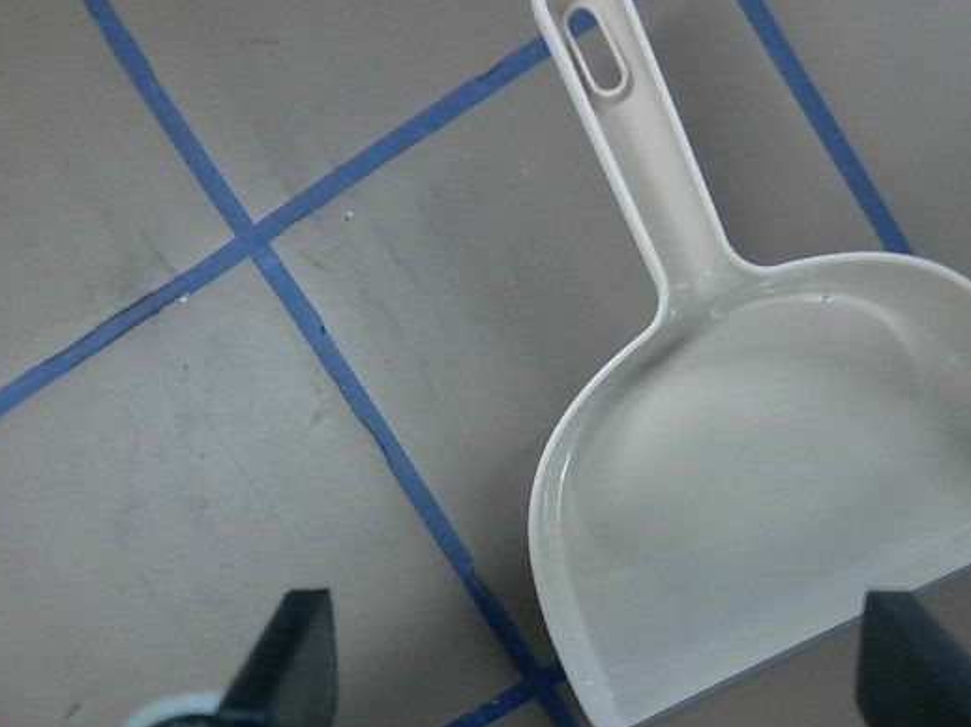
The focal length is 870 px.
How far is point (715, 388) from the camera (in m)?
0.383
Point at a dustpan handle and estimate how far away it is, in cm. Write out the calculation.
Pixel: (613, 79)
Edges: (594, 148), (675, 112)
Span in pixels = sqrt((675 - 594)^2 + (148 - 112)^2) = 89 px
Actual span: about 3.6 cm
Distance = focal length * actual span / span in pixels = 870 * 3.6 / 89 = 35.2 cm
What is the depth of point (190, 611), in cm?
39.9
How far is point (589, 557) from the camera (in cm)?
38.8
